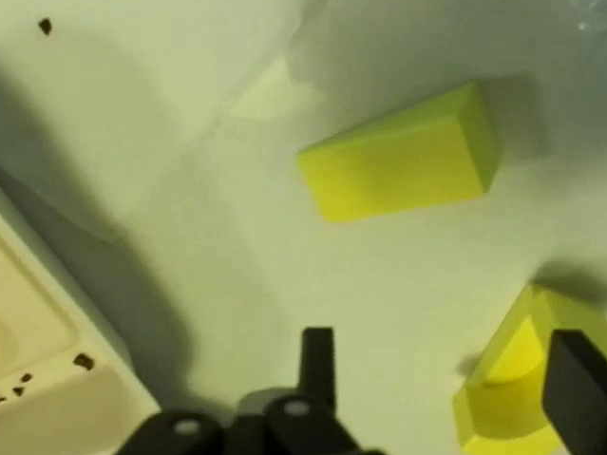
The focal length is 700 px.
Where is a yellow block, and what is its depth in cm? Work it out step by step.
Position in the image: (415, 160)
Opposite edges: (317, 200), (493, 132)
Apparent size = √((493 - 317)² + (200 - 132)²) = 189 px
True size ≈ 6.1 cm
Distance = focal length × true size / apparent size = 700 × 6.1 / 189 = 22.6 cm
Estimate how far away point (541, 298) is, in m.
0.251
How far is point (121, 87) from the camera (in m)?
0.229
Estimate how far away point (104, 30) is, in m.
0.218
